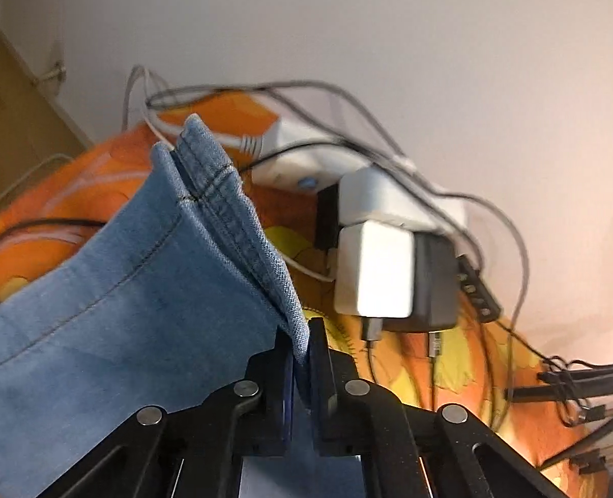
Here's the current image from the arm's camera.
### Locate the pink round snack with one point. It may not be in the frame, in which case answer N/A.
N/A

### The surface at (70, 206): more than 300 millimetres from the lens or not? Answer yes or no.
no

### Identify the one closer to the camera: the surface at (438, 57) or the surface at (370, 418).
The surface at (370, 418) is closer.

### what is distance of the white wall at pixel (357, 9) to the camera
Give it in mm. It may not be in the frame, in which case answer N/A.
Its depth is about 176 millimetres.

